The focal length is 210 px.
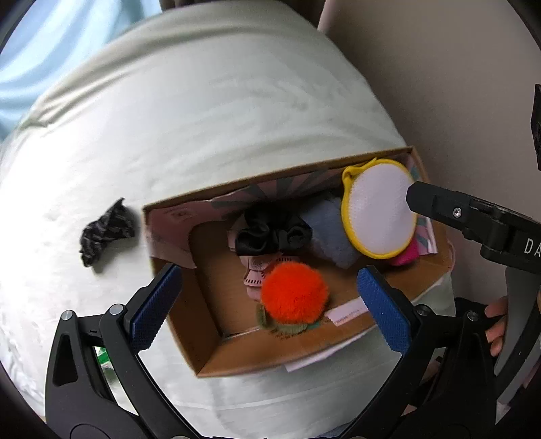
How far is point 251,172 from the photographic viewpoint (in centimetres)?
26.8

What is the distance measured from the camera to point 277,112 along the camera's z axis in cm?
28.8

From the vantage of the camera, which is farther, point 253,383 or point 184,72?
point 184,72

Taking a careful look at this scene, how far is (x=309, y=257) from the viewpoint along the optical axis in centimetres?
24.4

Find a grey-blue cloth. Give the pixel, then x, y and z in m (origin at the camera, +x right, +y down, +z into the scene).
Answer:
(326, 230), at (0.060, 0.014, 0.205)

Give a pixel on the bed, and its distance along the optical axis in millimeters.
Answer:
(203, 118), 278 millimeters

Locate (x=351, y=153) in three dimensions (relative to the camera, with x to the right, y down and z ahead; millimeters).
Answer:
(125, -94, 286)

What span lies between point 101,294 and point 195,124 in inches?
11.66

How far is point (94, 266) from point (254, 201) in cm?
26.4

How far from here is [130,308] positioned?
0.217ft

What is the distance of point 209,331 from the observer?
0.643 feet

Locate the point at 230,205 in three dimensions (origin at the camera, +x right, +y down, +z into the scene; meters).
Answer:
(-0.038, -0.011, 0.206)

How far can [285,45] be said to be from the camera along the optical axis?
1.029 feet

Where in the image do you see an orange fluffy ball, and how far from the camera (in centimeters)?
[293,292], 17.7 centimeters

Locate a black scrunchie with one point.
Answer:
(271,235)

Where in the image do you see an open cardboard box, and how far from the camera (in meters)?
(210, 341), 0.185 meters

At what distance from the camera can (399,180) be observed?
18.3 cm

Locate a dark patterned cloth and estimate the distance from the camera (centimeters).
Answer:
[105,233], 22.5 centimeters

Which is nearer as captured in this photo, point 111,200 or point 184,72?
point 111,200

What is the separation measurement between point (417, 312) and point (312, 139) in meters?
0.27

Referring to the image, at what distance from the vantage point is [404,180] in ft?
0.60

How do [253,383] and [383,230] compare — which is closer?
[383,230]

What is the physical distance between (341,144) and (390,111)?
15.36 inches
